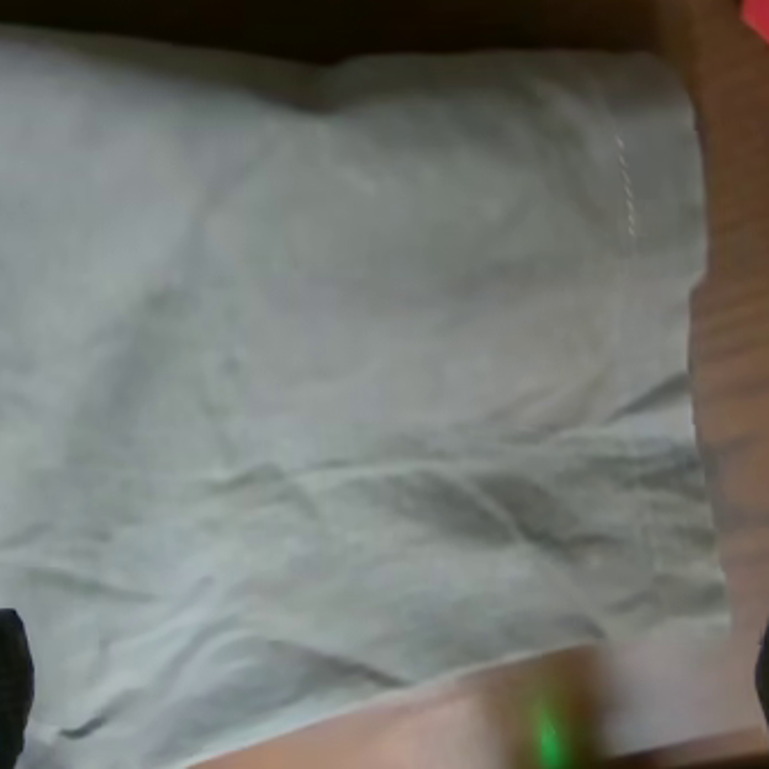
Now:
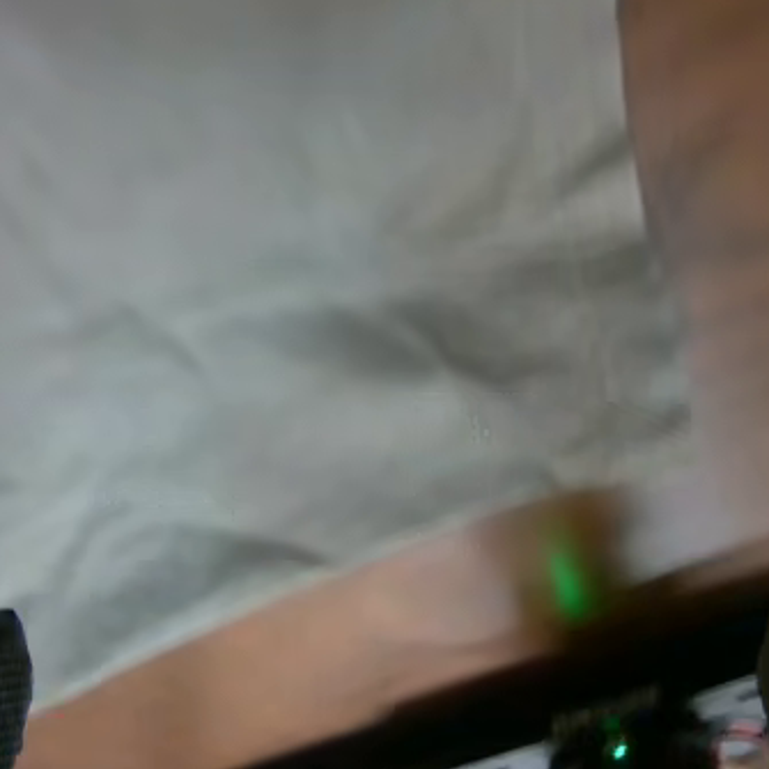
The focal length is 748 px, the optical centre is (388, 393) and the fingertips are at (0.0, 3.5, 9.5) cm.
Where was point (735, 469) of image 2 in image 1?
[712, 677]
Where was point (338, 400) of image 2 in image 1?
[428, 551]
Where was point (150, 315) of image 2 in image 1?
[288, 471]
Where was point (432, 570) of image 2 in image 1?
[446, 724]
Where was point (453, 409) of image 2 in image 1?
[523, 567]
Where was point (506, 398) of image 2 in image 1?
[567, 562]
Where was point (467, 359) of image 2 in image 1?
[538, 529]
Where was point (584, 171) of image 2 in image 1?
[650, 396]
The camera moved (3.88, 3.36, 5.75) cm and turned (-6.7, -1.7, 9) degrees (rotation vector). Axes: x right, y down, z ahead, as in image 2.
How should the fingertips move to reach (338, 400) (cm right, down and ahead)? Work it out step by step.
Match in image 1: (428, 551)
Lens distortion: small
With the camera's turn undone = (428, 551) rotated by (6.7, 1.7, -9) degrees = (466, 452)
Shift in x = 466 - 338 = 128 px
Pixels from centre = 466 - 388 = 78 px
Depth = (focal length * move right - pixels from centre * move ahead) / shift = (748 * 3.88 - 78 * 5.75) / 128 = (2902.24 - 448.5) / 128 = 2453.74 / 128 = 19.2 cm
Right of the camera = (x - centre x) * depth / focal length = (338 - 388) * 19.2 / 748 = -1.3 cm
Down from the camera = (y - centre y) * depth / focal length = (400 - 393) * 19.2 / 748 = 0.2 cm
From the fingertips = (right, down, depth) - fingertips = (-1.3, 0.2, 19.2) - (0.0, 3.5, 9.5) = (-1.3, -3.3, 9.7) cm
Between the fingers? no
